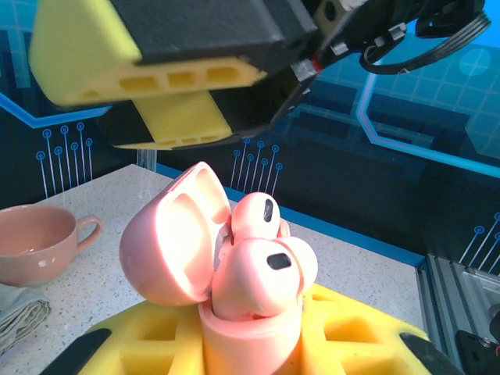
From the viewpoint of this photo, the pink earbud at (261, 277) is 2.4 in away.
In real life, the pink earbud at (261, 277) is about 0.9 in long.
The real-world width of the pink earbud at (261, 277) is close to 0.6 in.
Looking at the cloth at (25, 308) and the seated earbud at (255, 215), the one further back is the cloth.
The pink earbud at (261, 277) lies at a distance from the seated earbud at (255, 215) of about 1.4 in.
